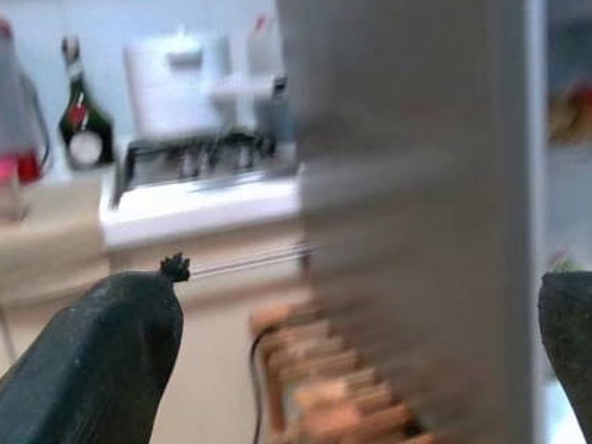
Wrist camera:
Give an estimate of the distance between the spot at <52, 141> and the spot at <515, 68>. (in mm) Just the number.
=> 1102
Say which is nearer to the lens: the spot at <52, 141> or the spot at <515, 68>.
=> spot at <515, 68>
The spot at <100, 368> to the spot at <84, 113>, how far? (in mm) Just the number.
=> 1109
